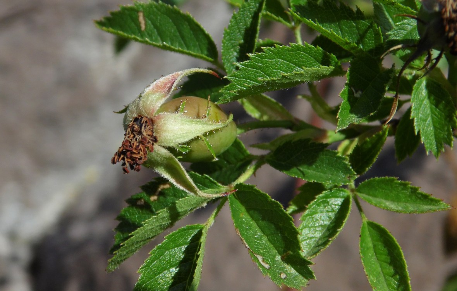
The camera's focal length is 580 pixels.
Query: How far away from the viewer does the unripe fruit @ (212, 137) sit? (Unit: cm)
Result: Roughly 9.2 cm.
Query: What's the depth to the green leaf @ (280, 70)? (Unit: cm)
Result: 8.7 cm from the camera.
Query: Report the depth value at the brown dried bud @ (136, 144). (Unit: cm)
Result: I'd estimate 8.9 cm.
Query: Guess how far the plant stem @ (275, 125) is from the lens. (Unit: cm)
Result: Its depth is about 10.8 cm.
